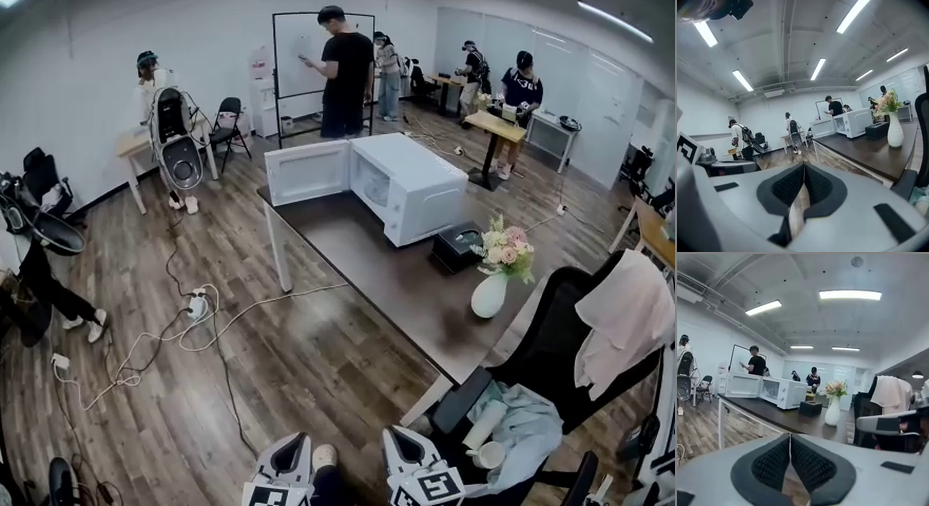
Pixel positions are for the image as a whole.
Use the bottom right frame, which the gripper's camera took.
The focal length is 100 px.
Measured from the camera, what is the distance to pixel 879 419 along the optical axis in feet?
0.456

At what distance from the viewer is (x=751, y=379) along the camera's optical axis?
0.986 meters

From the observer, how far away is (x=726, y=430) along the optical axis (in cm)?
137.4

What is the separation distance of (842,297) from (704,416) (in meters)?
3.814

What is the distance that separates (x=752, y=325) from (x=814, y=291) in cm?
283.7

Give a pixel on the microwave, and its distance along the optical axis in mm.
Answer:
(781, 391), 849 mm

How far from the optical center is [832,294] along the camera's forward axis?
1.731 metres

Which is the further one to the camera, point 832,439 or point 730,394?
point 730,394

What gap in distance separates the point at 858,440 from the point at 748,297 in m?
4.753

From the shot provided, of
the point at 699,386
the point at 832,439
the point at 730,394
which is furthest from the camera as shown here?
the point at 699,386

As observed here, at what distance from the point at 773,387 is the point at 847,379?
522.7cm

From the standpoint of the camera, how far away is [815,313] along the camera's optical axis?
375.9 cm

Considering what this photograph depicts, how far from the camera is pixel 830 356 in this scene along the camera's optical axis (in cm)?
583.2

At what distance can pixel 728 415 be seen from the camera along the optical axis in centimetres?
191.7

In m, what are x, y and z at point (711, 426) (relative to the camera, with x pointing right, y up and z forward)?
(-1.605, -0.835, 1.300)

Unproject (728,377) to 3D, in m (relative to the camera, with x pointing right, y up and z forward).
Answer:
(-0.695, 0.027, 0.804)

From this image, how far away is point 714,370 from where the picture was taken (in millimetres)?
2861

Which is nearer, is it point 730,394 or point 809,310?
point 730,394
